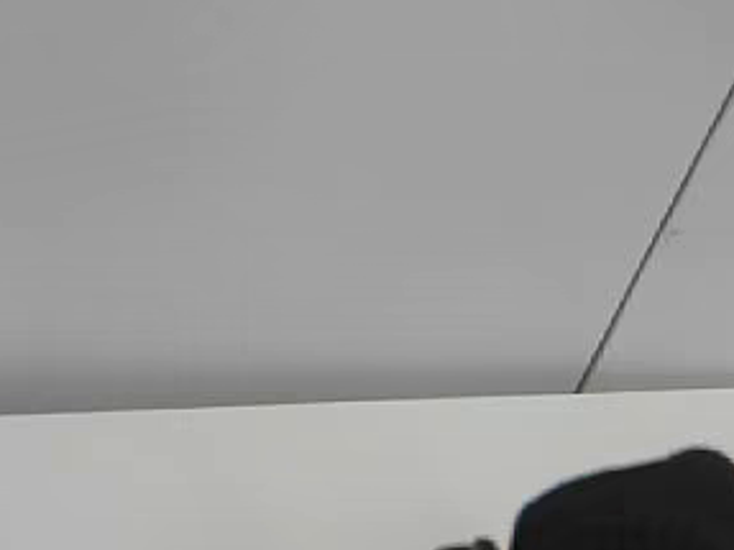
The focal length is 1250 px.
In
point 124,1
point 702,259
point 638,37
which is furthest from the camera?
point 702,259

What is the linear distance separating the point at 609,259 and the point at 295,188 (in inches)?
6.60

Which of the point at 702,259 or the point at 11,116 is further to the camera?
the point at 702,259

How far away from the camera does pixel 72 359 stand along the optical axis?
1.708 feet

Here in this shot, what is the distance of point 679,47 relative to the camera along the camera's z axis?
0.519 meters

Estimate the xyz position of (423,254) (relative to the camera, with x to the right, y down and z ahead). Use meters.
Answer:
(0.025, -0.009, 0.548)

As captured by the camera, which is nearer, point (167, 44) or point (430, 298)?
point (167, 44)

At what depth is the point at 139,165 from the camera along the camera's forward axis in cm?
47.5

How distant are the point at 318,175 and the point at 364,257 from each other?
0.051m

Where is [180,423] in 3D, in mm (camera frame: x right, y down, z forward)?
(-74, 59, 512)

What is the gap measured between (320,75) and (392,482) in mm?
167

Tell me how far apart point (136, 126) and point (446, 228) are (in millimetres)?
143

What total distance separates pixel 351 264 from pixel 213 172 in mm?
80

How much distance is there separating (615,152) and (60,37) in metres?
0.238

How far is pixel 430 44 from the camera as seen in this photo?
0.481 meters

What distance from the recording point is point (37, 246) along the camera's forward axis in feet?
1.583

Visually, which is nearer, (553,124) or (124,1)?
(124,1)

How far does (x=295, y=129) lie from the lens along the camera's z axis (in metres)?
0.486

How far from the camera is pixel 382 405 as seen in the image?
0.556 meters

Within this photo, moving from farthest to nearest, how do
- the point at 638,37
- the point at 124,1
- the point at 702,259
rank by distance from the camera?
the point at 702,259 > the point at 638,37 > the point at 124,1

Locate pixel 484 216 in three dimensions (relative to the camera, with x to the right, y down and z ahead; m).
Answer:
(0.051, -0.026, 0.545)

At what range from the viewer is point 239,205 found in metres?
0.500

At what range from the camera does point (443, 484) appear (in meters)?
0.524
